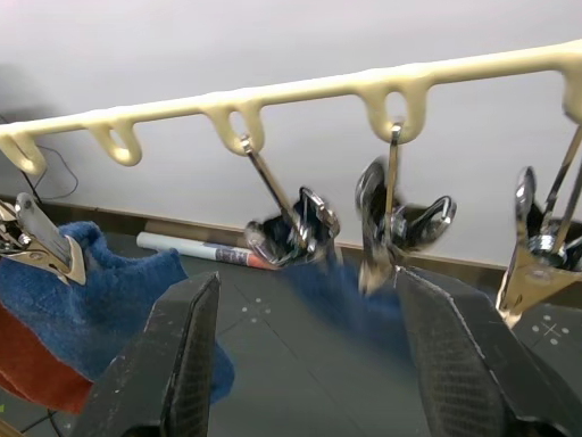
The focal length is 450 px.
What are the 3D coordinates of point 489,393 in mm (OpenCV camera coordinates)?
(29, 25, 64)

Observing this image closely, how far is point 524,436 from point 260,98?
4.59 inches

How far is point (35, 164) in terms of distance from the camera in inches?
7.29

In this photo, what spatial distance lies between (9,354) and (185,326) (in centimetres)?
25.0

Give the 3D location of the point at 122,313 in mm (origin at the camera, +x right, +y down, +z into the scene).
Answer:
(-92, 52, 236)

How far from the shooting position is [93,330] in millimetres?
232

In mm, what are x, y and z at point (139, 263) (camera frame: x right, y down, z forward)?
(-84, 25, 243)

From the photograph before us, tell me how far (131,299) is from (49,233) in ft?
0.202

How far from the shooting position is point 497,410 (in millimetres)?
62

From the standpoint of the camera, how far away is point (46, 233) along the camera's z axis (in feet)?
0.623

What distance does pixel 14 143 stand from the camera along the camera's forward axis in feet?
0.572

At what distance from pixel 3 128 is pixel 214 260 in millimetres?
1115

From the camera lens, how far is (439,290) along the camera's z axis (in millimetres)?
84

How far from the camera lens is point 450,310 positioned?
7.7cm

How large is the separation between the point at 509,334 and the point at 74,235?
0.203m

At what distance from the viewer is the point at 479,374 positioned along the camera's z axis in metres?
0.067

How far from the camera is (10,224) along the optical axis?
0.578 feet

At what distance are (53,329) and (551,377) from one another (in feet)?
0.771
